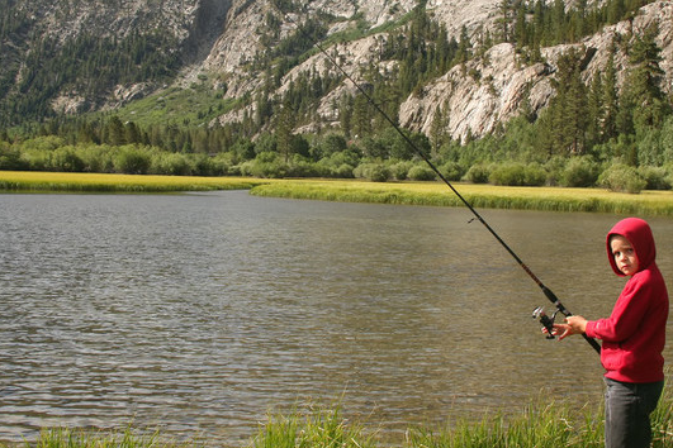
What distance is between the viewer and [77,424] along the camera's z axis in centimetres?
1212

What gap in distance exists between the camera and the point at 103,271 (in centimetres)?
2931

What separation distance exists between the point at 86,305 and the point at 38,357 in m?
6.19

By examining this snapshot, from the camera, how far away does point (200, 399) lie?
1348 centimetres

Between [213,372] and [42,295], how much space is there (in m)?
10.6

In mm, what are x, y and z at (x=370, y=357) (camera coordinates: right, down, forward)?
(686, 2621, 16887)

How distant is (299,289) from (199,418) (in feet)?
45.0

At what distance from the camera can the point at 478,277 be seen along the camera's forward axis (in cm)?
2980

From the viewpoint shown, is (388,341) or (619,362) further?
(388,341)

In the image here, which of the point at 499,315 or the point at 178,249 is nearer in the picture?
the point at 499,315

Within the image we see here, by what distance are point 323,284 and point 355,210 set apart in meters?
42.0

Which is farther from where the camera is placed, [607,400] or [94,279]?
[94,279]

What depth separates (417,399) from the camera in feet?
45.0

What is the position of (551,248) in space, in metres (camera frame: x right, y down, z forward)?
(9.98, 1.07, 38.55)

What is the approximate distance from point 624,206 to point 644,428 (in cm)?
6196

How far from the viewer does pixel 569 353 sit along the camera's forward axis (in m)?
17.6

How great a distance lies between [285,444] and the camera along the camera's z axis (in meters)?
7.31

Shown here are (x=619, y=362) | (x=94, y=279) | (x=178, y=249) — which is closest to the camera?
(x=619, y=362)

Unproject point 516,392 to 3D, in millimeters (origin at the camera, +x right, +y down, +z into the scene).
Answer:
(3004, 2779, 14167)

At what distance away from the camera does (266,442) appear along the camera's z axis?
741cm

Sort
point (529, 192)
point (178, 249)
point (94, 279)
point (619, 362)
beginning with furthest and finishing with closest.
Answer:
point (529, 192), point (178, 249), point (94, 279), point (619, 362)

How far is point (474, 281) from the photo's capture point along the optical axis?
28822 millimetres

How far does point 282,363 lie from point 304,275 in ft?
42.8
